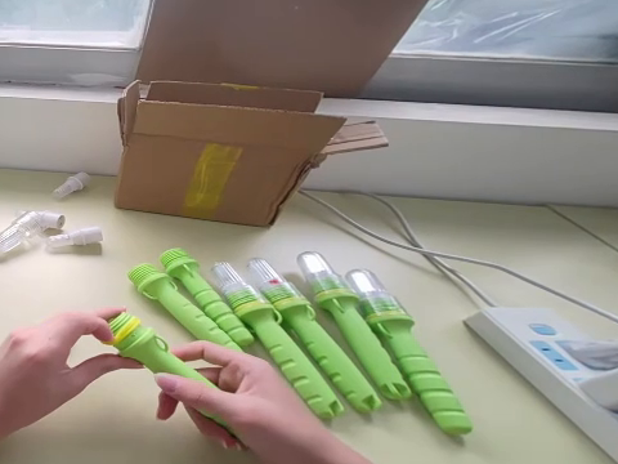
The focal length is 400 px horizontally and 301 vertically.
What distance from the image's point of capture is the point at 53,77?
0.492 meters

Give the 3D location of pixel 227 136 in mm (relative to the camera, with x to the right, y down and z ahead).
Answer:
(-73, -140, 478)

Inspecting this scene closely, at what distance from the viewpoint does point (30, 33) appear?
0.436 metres

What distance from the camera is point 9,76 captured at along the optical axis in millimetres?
459

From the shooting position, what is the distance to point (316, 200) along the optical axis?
686mm

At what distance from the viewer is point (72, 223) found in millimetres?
455

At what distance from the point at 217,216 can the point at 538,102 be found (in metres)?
0.546

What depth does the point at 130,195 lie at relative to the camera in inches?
19.42

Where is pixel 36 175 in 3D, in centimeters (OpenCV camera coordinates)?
(-38.2, -12.4, 55.4)

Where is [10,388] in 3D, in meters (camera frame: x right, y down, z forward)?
(-0.161, 0.133, 0.206)

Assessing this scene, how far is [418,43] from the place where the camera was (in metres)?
0.873

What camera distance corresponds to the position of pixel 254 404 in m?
0.283

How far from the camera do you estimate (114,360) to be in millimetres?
271
